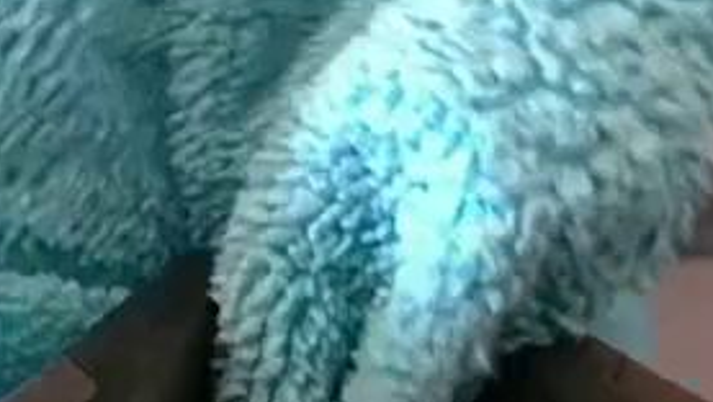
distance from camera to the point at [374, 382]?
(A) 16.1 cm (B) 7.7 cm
B
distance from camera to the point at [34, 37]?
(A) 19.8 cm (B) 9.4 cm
B
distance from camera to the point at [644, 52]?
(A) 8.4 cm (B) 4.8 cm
A
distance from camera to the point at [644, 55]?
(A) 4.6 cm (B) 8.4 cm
B
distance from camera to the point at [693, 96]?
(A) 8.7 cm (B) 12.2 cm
A
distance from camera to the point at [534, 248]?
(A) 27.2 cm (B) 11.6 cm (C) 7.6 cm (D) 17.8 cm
C
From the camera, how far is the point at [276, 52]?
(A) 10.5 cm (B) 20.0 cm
A
